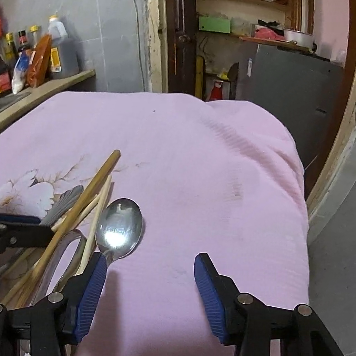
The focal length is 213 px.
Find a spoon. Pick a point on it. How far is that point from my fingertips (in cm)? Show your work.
Where the fingertips would meet: pixel (148, 260), depth ≈ 12.9 cm
Spoon: pixel (120, 227), depth ≈ 15.2 cm
Forward = object depth − fingertip depth = 15.2 − 12.9 = 2.3 cm
Right of the fingertips ≈ -2.0 cm
Down from the fingertips ≈ -1.8 cm
Total distance = √(forward² + right² + down²) = √(2.3² + (-2.0)² + (-1.8)²) = 3.5 cm
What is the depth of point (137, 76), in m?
0.63
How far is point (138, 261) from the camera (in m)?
0.14
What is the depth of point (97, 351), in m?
0.10
